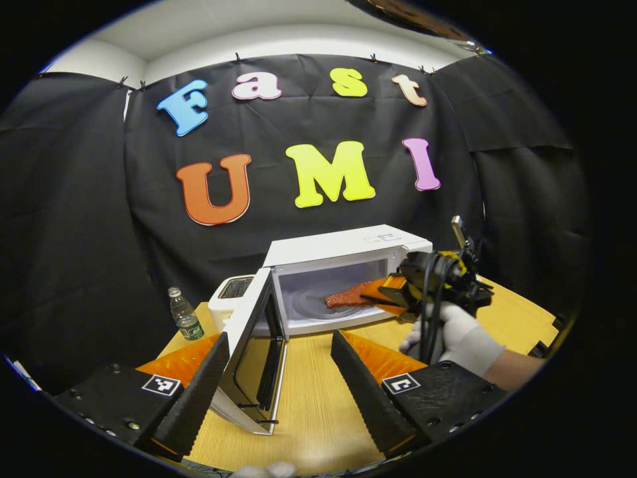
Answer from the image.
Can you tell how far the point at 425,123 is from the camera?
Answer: 82.1 cm
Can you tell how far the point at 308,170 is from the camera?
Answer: 77.7 cm
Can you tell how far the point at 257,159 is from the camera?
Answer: 72.5 cm
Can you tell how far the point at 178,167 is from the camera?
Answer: 63.7 cm
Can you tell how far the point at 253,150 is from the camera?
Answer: 71.5 cm
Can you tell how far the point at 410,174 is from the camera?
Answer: 84.4 cm
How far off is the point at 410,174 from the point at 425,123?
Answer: 36.0 cm
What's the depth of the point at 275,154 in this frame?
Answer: 73.8 cm
